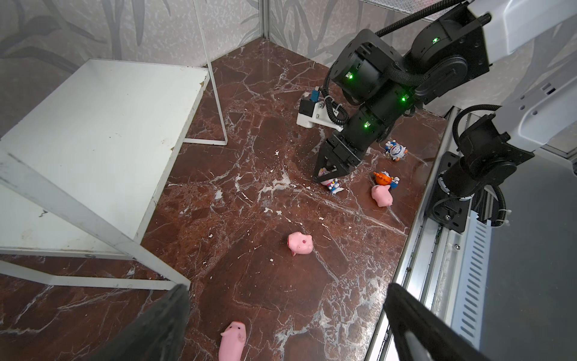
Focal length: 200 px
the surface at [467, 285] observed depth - 338 mm
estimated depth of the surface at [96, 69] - 319 mm
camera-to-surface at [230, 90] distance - 587 mm
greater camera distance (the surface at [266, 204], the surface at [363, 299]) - the surface at [266, 204]
